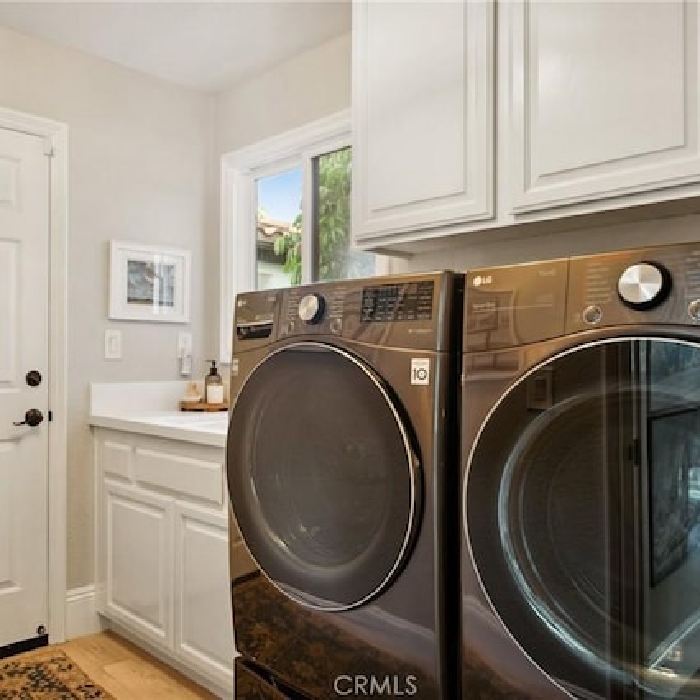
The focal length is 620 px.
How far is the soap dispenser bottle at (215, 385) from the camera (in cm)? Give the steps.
Edges: (214, 360), (214, 405)
Actual size ≈ 20.7 cm
Apparent size = 405 − 360 = 45 px
Depth = focal length × actual size / apparent size = 620 × 20.7 / 45 = 285.2 cm
